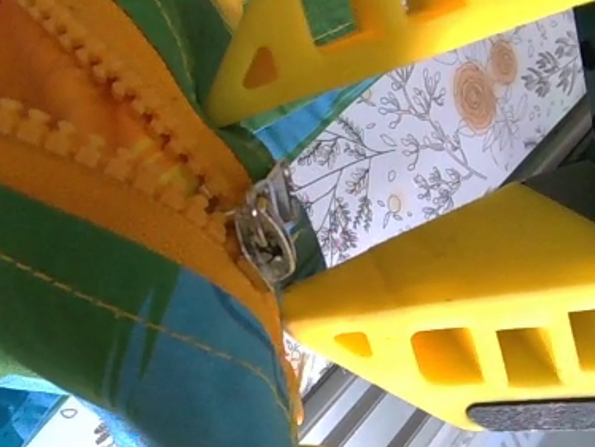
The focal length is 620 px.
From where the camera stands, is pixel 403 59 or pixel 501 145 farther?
pixel 501 145

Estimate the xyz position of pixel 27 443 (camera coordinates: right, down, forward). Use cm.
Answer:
(-8.2, 6.7, 18.3)

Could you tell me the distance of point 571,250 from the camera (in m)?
0.097

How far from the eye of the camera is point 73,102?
77 millimetres

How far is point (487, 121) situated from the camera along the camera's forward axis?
1.183 feet

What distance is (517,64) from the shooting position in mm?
388

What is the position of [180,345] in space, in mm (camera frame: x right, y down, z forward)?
(-13, 13, 66)

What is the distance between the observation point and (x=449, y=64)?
34.2 cm

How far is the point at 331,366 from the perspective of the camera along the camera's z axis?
0.267 metres

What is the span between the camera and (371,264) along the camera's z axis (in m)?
0.113

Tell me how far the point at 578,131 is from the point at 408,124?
0.579 feet

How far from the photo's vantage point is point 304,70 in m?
0.085

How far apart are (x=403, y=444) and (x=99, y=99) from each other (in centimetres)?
25.6

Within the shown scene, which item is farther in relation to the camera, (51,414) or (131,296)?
(51,414)

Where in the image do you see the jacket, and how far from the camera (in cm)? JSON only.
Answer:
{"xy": [81, 318], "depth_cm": 6.7}

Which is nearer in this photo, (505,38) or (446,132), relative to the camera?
(446,132)

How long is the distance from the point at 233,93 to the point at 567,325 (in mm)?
59
